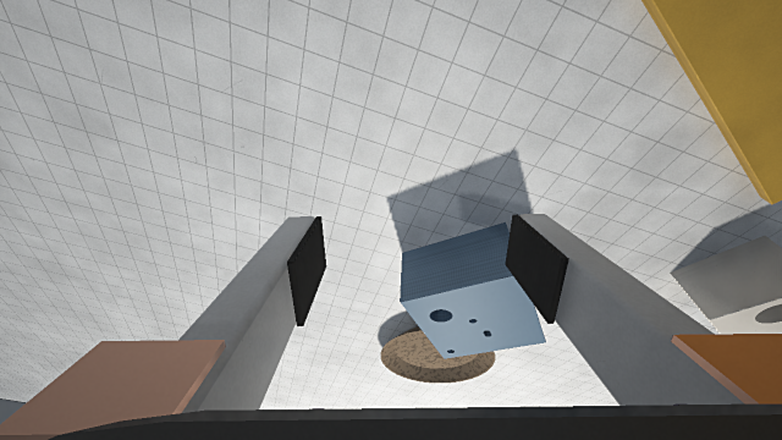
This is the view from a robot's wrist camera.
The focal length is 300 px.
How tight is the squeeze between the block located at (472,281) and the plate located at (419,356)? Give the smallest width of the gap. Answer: approximately 0.009 m
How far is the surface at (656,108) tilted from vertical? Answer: approximately 90 degrees
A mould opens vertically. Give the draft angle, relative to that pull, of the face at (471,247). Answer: approximately 0 degrees
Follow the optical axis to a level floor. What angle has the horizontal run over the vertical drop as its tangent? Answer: approximately 40 degrees
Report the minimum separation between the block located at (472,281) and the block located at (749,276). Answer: approximately 0.116 m
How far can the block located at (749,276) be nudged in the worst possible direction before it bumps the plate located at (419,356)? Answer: approximately 0.175 m
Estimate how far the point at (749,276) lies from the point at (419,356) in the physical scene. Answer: approximately 0.308 m
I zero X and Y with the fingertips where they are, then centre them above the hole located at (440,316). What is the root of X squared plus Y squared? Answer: approximately 0.129 m
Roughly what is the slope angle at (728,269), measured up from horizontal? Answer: approximately 90 degrees
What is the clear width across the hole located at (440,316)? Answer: approximately 0.018 m
